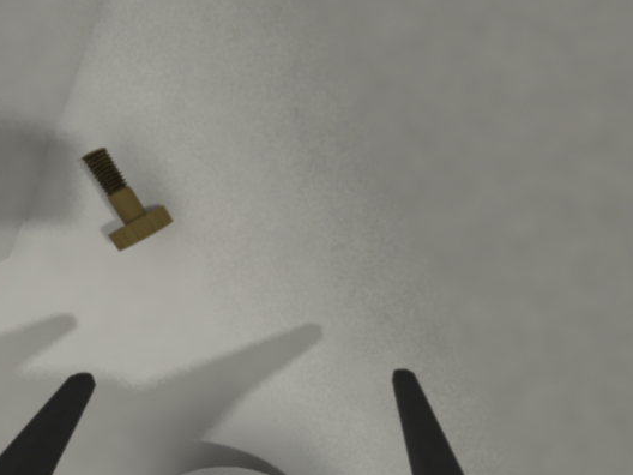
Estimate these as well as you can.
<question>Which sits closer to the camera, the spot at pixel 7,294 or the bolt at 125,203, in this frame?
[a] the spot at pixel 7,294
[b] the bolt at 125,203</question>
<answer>b</answer>
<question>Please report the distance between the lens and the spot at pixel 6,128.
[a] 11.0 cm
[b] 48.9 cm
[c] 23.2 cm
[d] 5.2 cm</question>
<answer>a</answer>
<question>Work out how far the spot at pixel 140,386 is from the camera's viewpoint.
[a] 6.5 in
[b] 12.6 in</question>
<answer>a</answer>
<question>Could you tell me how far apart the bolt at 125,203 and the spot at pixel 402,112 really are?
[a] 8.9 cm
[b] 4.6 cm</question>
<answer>a</answer>
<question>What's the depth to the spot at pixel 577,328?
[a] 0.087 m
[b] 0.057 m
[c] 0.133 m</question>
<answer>c</answer>
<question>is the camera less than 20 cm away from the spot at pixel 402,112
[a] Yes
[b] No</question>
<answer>a</answer>
